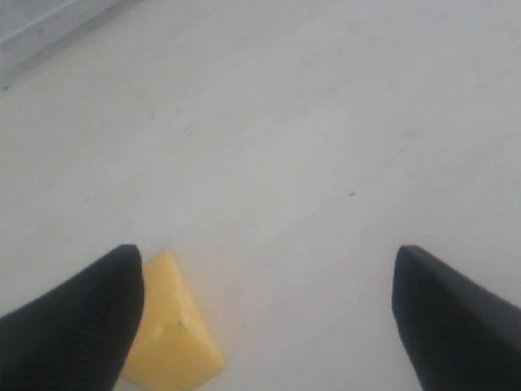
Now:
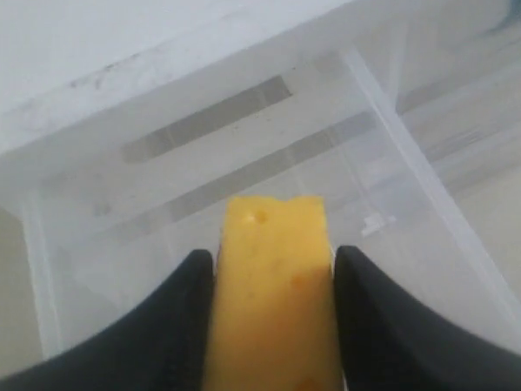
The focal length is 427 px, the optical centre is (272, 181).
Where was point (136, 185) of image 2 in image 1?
out of view
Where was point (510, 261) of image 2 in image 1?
out of view
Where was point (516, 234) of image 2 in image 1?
out of view
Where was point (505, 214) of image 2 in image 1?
out of view
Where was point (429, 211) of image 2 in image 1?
out of view
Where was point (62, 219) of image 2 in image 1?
out of view
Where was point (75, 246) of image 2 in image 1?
out of view
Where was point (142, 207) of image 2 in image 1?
out of view
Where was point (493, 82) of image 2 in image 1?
out of view
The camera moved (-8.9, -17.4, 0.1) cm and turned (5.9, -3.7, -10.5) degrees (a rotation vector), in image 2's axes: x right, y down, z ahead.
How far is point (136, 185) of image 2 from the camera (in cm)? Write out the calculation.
In image 1: out of view, so can't triangulate
Depth ≈ 20.5 cm
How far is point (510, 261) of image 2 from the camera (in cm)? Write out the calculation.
In image 1: out of view, so can't triangulate
Depth ≈ 32.8 cm
